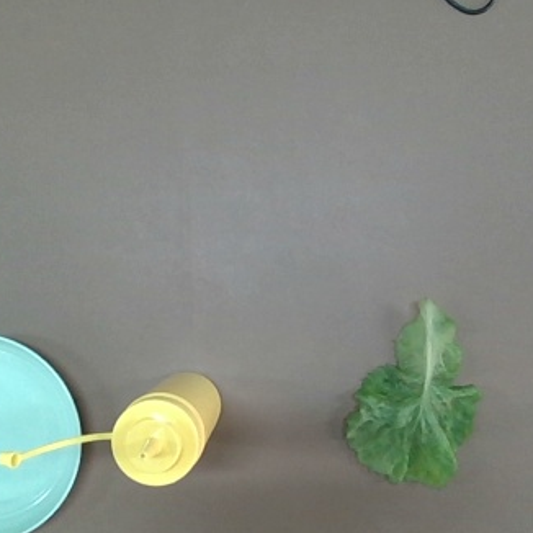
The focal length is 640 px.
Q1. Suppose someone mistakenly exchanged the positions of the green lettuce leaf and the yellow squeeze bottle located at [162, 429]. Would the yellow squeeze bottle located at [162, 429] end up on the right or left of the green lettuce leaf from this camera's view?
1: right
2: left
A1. 1

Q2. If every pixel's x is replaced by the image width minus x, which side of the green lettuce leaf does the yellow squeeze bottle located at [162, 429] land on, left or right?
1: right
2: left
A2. 1

